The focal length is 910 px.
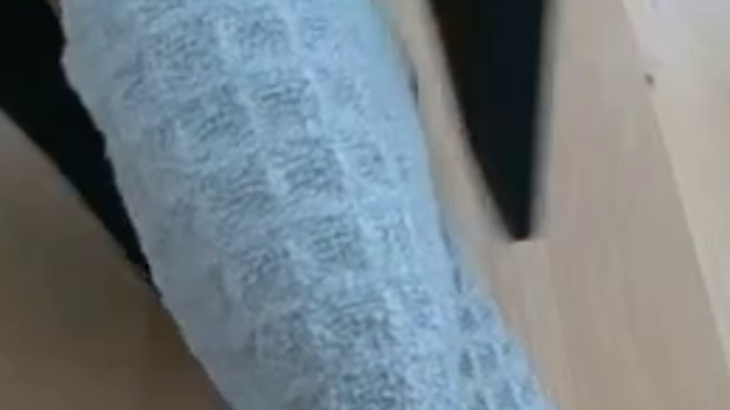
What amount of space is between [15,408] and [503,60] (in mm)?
94

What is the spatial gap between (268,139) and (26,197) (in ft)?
0.286

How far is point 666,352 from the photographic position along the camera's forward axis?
0.215 meters

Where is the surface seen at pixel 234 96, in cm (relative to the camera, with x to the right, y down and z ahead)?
(-1.4, -1.1, 9.7)

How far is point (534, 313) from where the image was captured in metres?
0.204

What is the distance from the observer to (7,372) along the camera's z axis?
14.4 centimetres

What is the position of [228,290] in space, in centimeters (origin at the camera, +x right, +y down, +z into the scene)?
(-1.4, 0.9, 9.3)

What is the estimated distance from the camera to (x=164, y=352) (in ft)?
0.522

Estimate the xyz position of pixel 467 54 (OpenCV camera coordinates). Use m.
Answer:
(0.015, -0.022, 0.144)

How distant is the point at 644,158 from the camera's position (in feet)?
0.838

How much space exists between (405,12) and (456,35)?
10.5 centimetres

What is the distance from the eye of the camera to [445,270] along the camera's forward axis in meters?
0.102

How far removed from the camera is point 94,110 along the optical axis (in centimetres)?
10.4

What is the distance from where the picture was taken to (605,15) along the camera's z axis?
0.288 m

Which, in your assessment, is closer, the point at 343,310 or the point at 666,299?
the point at 343,310

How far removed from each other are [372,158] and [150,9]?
29 millimetres

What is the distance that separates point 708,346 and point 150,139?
168mm

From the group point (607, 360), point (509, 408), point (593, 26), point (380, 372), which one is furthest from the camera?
point (593, 26)

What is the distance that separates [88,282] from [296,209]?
3.20 inches

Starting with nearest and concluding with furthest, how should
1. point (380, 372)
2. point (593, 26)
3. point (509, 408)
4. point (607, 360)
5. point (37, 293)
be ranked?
point (380, 372) < point (509, 408) < point (37, 293) < point (607, 360) < point (593, 26)

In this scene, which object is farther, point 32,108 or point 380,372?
point 32,108

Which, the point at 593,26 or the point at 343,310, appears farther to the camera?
the point at 593,26

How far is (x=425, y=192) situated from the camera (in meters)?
0.106
